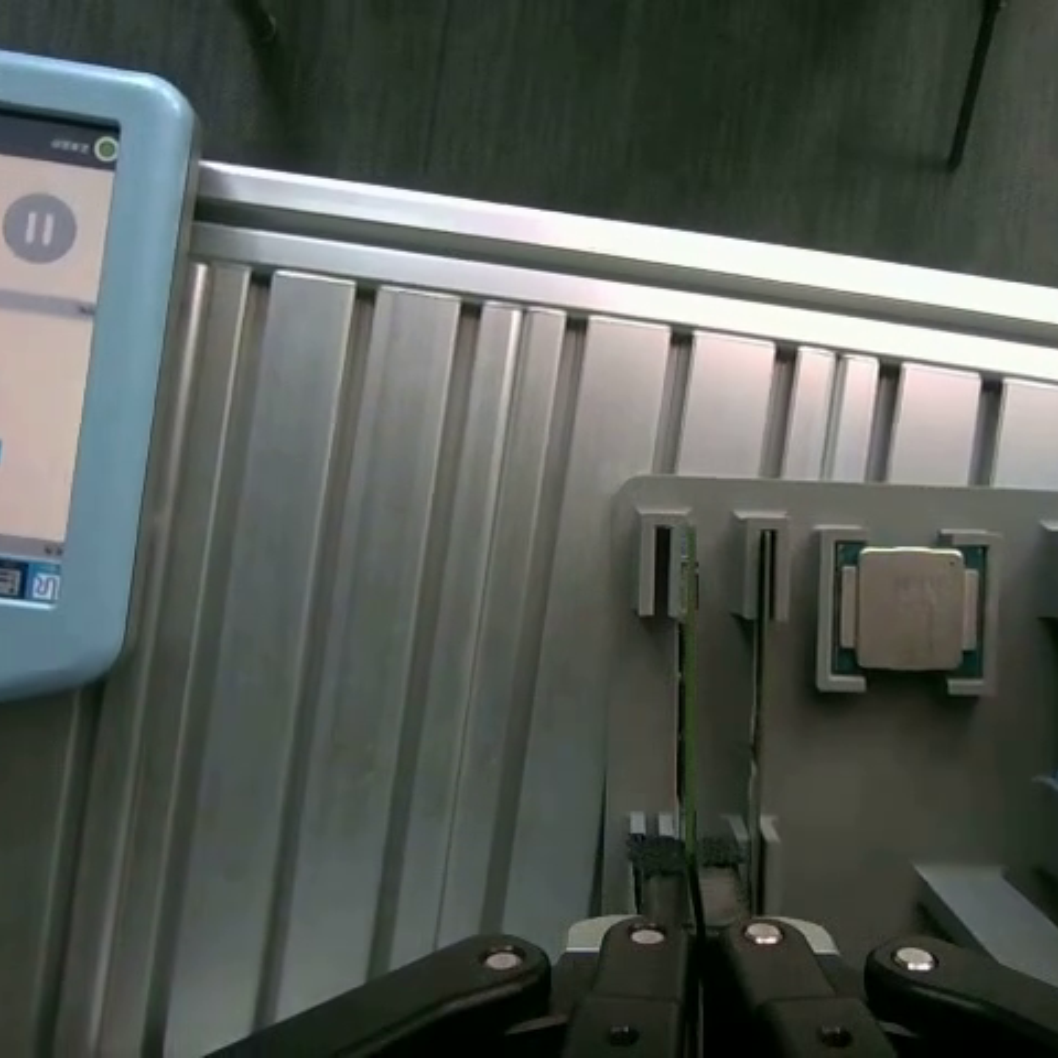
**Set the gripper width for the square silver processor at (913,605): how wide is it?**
I'd say 40 millimeters.

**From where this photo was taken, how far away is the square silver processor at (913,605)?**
Approximately 308 millimeters.

